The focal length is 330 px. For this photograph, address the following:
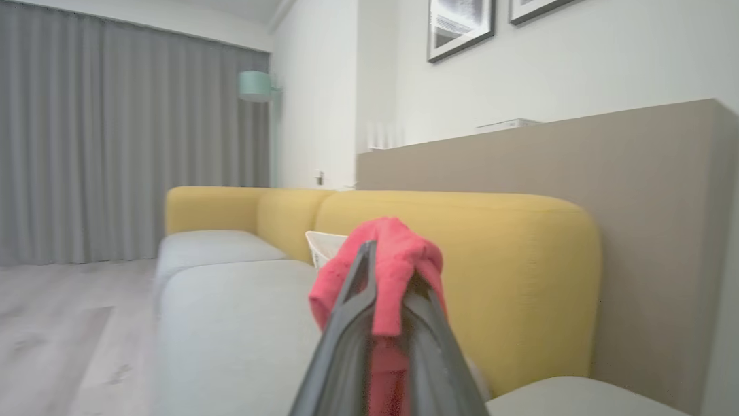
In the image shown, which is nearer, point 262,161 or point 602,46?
point 602,46

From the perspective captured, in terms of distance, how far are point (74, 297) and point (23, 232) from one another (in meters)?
1.28

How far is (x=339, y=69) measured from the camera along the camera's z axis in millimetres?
2105

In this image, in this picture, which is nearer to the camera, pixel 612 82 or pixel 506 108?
pixel 612 82

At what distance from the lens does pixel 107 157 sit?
292.5cm

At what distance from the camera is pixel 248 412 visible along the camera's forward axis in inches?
18.66

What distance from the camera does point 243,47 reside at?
134.88 inches

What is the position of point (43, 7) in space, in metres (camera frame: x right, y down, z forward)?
(-2.593, -1.596, 2.656)

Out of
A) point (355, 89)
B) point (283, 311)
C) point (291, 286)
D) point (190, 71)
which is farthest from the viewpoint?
point (190, 71)

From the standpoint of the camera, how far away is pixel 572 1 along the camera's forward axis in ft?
3.83

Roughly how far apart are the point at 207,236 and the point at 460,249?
70.66 inches

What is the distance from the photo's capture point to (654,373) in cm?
67.4

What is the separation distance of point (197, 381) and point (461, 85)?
1571 millimetres

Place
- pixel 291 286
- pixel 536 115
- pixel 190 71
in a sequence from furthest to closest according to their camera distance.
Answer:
pixel 190 71 > pixel 536 115 > pixel 291 286

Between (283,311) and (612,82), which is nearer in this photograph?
(283,311)

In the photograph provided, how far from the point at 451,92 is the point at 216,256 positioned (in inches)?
53.44

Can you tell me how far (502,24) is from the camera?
142.1cm

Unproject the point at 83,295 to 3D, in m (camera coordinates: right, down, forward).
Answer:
(-1.709, 0.522, 1.976)

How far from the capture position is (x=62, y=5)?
2.69m

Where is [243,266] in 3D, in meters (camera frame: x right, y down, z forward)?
(-0.478, 0.226, 1.279)

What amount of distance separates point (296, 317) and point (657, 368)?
82.5 centimetres

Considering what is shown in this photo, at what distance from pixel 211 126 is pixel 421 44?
2359mm

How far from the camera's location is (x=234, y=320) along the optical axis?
78.0 centimetres
